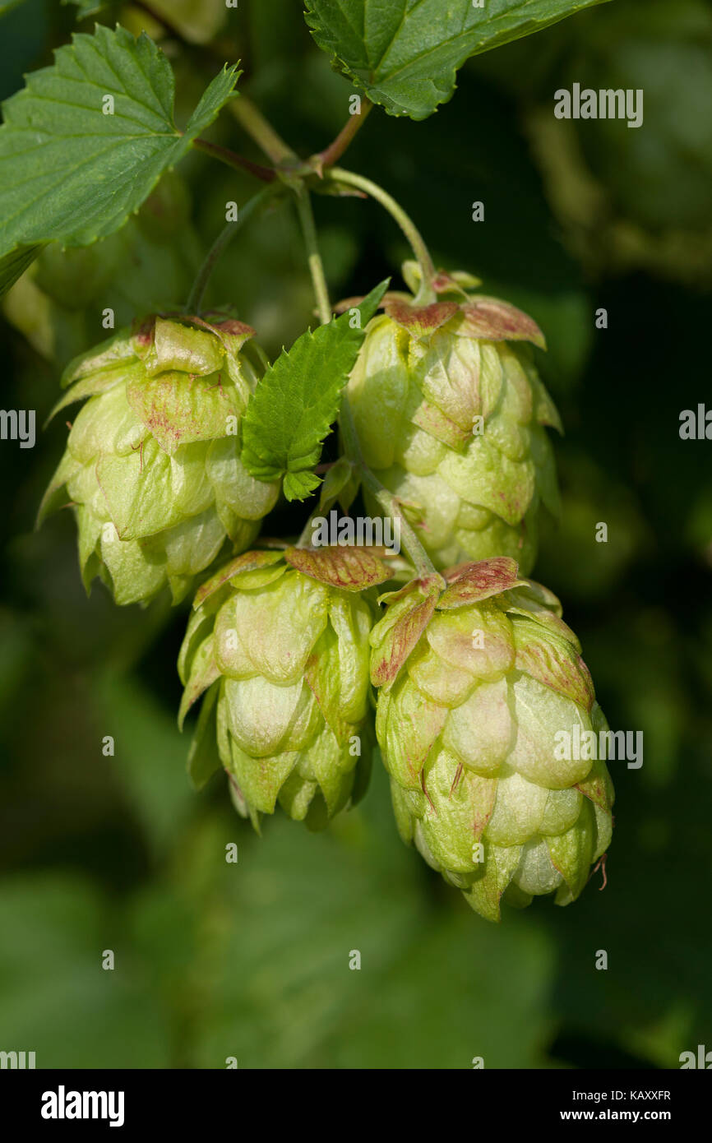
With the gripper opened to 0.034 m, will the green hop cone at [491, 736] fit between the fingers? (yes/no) Yes
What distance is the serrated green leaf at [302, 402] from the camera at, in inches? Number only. 6.7
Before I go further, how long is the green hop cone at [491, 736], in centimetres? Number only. 3.5
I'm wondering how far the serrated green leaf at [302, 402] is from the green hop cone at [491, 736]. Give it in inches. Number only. 1.6
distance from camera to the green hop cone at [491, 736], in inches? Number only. 6.5
